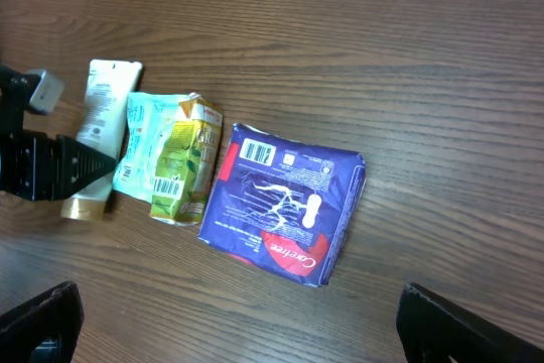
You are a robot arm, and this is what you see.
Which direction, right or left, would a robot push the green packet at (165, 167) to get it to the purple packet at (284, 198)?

right

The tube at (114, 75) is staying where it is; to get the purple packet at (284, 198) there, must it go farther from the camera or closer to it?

farther

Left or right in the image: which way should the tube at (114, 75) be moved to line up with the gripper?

right

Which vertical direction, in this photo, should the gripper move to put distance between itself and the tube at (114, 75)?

down

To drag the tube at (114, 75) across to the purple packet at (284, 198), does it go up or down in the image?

down

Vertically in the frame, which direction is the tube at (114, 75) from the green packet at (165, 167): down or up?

up

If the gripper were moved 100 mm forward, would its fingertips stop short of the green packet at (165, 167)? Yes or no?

yes

